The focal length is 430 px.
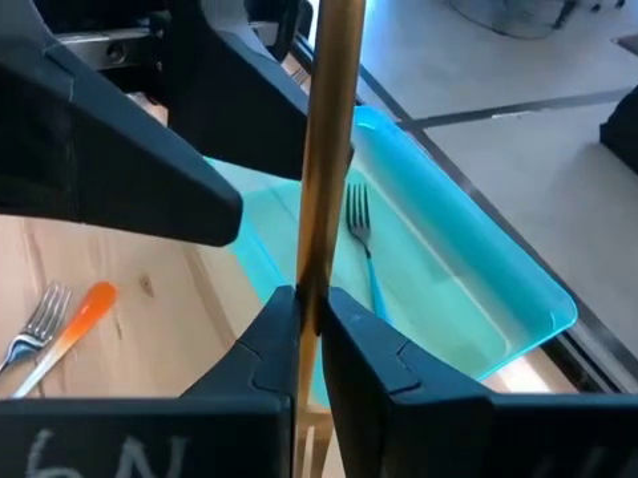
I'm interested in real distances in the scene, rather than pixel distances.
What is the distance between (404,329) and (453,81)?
2.414m

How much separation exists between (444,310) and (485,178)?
1748 millimetres

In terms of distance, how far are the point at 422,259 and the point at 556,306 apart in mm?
113

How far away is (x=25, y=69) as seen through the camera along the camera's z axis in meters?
0.073

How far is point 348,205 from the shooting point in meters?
0.418

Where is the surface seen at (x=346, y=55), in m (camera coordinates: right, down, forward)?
(0.005, -0.032, 0.075)

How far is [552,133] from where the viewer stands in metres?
2.309

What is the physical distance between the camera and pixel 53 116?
0.076 metres

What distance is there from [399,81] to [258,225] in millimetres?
2192

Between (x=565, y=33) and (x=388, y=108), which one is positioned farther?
(x=565, y=33)

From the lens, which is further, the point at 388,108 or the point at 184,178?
the point at 388,108

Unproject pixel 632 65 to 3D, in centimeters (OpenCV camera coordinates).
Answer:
(204.9, -114.2, 302.2)

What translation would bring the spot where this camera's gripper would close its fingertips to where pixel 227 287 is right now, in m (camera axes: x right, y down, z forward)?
(-0.072, 0.021, 0.228)

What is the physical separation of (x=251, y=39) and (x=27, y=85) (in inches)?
2.44

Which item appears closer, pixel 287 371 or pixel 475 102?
pixel 287 371

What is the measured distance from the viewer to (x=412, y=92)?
2313 mm

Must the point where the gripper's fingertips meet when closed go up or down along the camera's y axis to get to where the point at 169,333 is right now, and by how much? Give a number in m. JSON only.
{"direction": "down", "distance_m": 0.051}

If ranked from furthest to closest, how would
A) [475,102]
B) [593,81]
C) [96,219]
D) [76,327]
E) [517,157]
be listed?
[593,81] > [475,102] > [517,157] > [76,327] > [96,219]

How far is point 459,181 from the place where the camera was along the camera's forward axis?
1923 mm

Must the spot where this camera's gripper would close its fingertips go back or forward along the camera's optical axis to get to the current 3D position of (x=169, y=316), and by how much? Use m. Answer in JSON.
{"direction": "forward", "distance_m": 0.201}

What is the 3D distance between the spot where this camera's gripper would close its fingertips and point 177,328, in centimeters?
22.7

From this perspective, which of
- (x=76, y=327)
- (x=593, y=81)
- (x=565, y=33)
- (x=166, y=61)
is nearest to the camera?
(x=166, y=61)

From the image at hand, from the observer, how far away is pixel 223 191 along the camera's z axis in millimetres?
78

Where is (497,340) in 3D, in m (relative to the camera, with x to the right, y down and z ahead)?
(0.143, 0.082, 0.363)

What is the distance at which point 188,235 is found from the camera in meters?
0.083

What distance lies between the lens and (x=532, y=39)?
120.12 inches

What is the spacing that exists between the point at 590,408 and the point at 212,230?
0.205 ft
